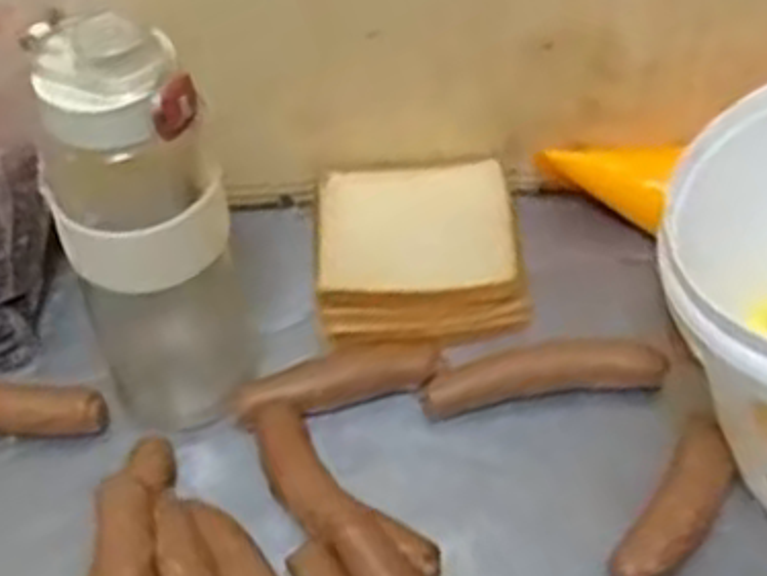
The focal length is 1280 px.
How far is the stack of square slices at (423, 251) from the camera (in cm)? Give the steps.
Edges: (314, 253), (521, 253)
Real size ≈ 13.2 cm
Size in the image = 521 - 314 = 207 px
Depth = focal length * real size / size in the image = 1280 * 13.2 / 207 = 81.6 cm
